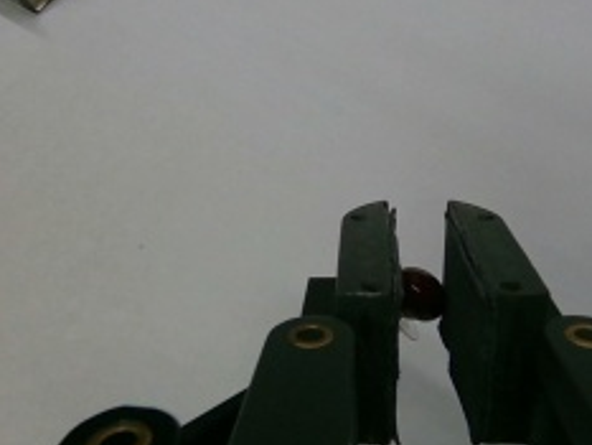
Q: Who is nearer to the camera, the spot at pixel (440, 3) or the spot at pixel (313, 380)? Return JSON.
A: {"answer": "spot at pixel (313, 380)"}
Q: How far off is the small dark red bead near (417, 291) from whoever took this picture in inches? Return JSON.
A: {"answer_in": 3.6}
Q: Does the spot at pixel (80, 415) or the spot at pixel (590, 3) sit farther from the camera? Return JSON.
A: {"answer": "spot at pixel (590, 3)"}
